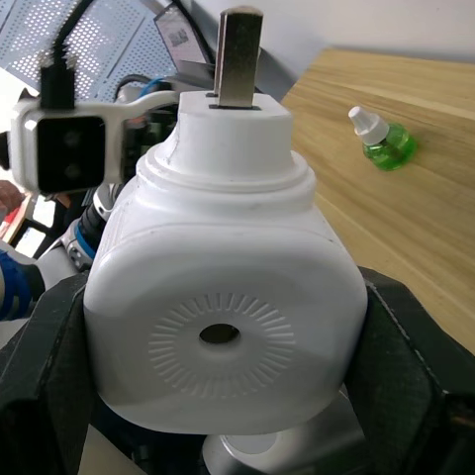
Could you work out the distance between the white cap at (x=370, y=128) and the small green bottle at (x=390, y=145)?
28 millimetres.
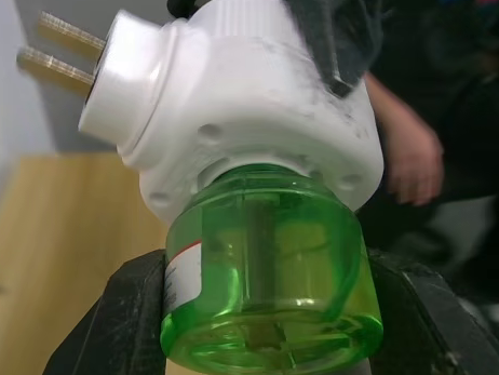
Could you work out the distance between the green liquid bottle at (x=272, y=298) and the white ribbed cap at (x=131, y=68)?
51 millimetres.
